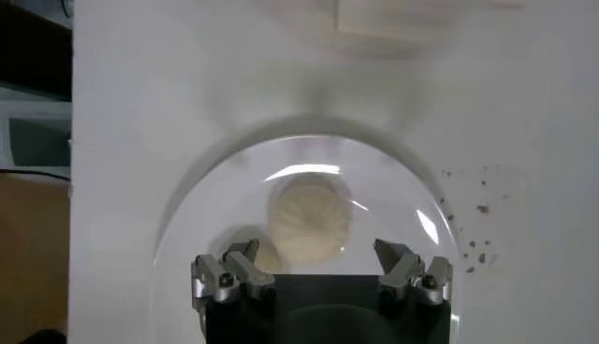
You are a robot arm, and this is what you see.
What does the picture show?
A gripper is over a white plate holding pale, round buns on a white table, with some dark crumbs beside the plate.
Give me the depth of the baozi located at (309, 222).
Roughly 328 mm from the viewpoint.
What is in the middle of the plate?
It is a pale, round bun that looks like a baozi.
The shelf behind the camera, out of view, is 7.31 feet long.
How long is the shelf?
The shelf is 7.31 feet long.
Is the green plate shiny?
It's shiny, but white, not green.
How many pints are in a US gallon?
There are 8 pints in a US gallon.
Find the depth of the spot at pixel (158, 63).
It's roughly 319 mm from the lens.
